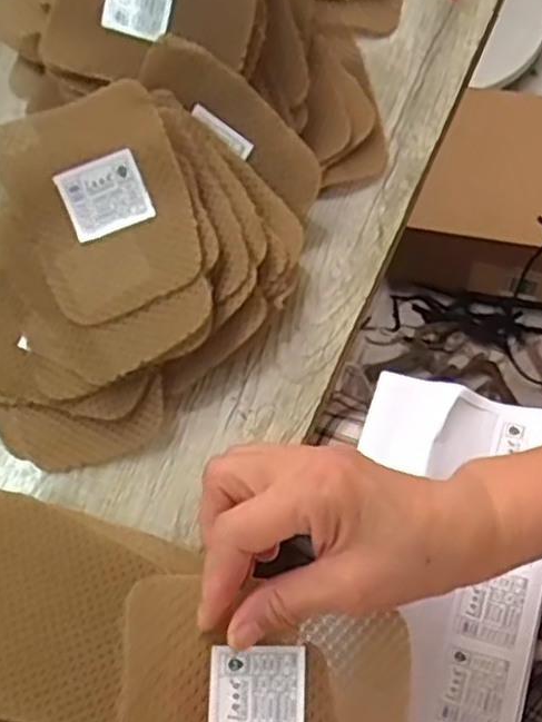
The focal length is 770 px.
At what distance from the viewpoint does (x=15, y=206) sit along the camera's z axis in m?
0.476

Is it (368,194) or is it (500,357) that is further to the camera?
(500,357)

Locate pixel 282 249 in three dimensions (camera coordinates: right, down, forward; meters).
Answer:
(0.009, -0.064, 0.469)

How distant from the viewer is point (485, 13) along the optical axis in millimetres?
565

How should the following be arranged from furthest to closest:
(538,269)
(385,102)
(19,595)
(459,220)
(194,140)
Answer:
(459,220) → (538,269) → (385,102) → (194,140) → (19,595)

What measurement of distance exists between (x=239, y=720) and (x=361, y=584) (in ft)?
0.268

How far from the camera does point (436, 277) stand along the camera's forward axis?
1053mm

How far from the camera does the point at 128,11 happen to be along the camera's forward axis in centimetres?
50.1

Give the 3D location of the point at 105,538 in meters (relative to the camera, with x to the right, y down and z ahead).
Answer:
(-0.084, 0.093, 0.400)

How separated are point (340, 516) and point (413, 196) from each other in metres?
0.278

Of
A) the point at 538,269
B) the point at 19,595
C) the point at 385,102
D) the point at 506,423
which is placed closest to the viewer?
the point at 19,595

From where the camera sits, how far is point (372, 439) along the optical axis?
44.5 centimetres

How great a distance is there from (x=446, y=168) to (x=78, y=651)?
39.69 inches

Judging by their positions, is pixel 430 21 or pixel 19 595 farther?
pixel 430 21

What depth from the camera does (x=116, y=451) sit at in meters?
0.445

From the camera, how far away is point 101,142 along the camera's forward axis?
470 millimetres

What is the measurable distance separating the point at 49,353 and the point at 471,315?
0.714 metres

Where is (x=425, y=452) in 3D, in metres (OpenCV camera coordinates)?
(0.089, 0.053, 0.429)

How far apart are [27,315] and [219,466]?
7.54 inches

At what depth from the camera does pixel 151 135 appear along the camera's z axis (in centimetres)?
46.5

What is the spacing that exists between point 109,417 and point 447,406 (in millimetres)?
192

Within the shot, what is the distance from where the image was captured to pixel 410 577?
293mm

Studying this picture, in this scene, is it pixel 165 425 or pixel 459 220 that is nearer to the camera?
pixel 165 425
